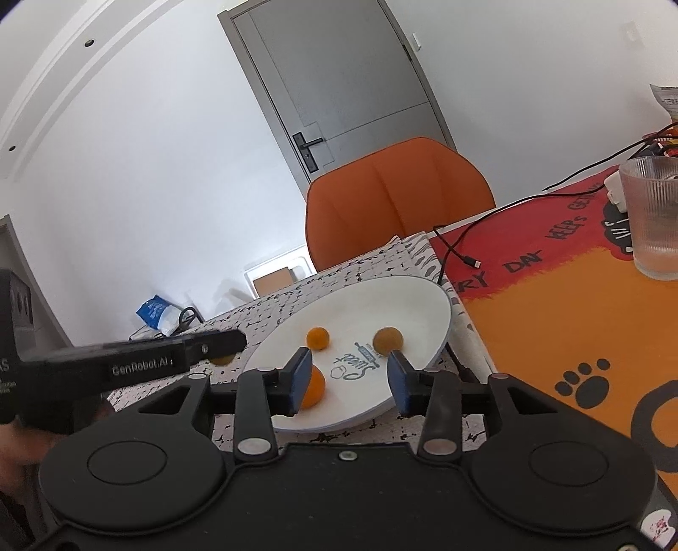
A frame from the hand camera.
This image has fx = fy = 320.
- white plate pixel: column 419, row 296
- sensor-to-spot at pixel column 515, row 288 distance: 0.29 m
